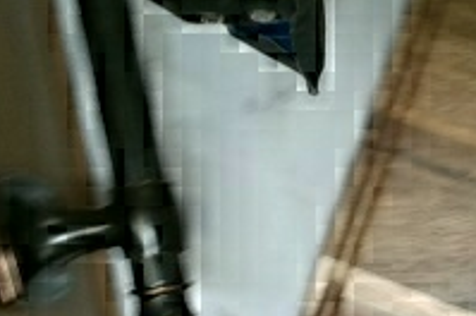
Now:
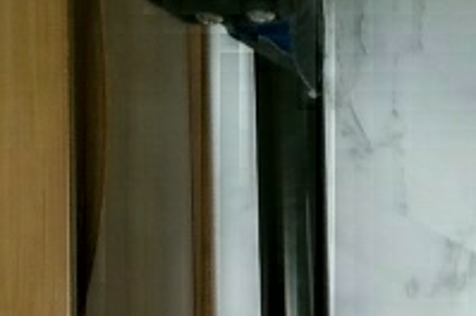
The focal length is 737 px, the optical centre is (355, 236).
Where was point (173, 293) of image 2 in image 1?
[36, 116]
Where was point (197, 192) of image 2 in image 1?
[53, 43]
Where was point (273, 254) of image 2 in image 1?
[98, 53]
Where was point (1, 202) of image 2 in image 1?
out of view
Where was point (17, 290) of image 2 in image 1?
out of view
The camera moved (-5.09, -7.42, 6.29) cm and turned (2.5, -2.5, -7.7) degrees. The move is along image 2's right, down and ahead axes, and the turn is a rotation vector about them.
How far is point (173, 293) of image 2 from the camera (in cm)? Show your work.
Match in image 1: (36, 116)
Lens distortion: small
With the camera's turn undone = (36, 116) rotated by (-2.5, 2.5, 7.7) degrees = (92, 112)
Disparity in y = 112 − 293 = -181 px
Pixels from centre = 112 − 236 = -124 px
Depth = (focal length × move down − pixels from centre × move ahead) ÷ disparity = (737 × (-7.42) − (-124) × 6.29) ÷ (-181) = (-5468.54 − (-779.96)) ÷ (-181) = -4688.58 ÷ (-181) = 25.9 cm
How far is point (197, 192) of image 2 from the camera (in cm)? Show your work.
Match in image 1: (53, 43)
Lens distortion: small
With the camera's turn undone = (53, 43) rotated by (-2.5, 2.5, 7.7) degrees = (118, 44)
Disparity in y = 44 − 192 = -148 px
Pixels from centre = 44 − 236 = -192 px
Depth = (focal length × move down − pixels from centre × move ahead) ÷ disparity = (737 × (-7.42) − (-192) × 6.29) ÷ (-148) = (-5468.54 − (-1207.68)) ÷ (-148) = -4260.86 ÷ (-148) = 28.8 cm
